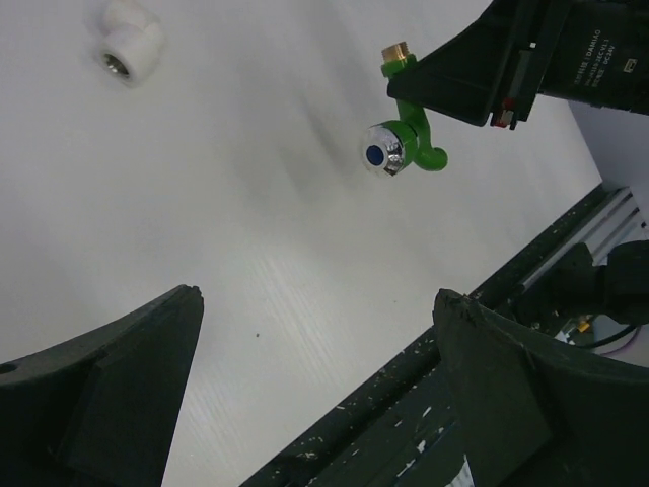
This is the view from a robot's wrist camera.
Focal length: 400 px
With 30 cm more along my pointing direction, would I still be short of the green faucet at pixel (408, 147)? Reply YES or NO.
NO
Should the hand be moved left or right to match up with the green faucet at pixel (408, 147)?
The answer is right.
